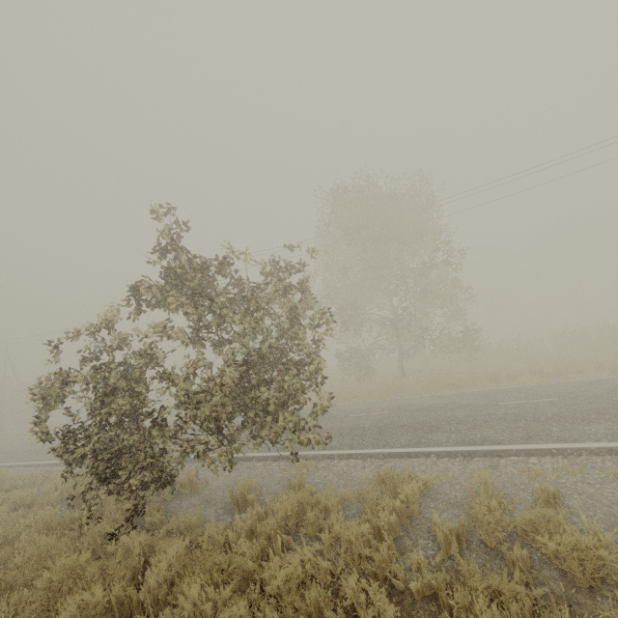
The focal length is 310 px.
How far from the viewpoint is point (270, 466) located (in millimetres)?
8266

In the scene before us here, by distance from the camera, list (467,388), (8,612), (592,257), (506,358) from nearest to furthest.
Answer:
(8,612)
(467,388)
(506,358)
(592,257)

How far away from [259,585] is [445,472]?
3.89m

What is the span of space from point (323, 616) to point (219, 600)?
1.24 meters

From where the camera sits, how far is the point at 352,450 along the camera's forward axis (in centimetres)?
798

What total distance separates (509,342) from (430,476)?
22697 millimetres

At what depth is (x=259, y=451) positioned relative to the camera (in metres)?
9.40

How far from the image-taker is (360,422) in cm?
1040

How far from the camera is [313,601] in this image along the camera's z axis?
11.0 ft

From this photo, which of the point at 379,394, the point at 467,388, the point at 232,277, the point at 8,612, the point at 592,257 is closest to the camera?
the point at 8,612

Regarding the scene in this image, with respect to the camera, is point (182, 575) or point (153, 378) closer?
point (182, 575)

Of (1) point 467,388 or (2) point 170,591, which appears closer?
(2) point 170,591

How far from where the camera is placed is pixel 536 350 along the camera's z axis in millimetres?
22578

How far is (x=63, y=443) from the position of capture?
5480 millimetres

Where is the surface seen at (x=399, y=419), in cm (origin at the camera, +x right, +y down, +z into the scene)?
(289, 353, 988)

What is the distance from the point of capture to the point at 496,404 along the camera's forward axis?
9.62 meters

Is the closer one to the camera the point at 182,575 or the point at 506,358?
the point at 182,575

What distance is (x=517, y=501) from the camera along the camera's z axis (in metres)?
4.67

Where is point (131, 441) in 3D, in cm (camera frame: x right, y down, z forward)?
(-315, 236, 549)

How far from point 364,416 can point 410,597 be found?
7.73 meters

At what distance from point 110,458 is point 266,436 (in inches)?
111
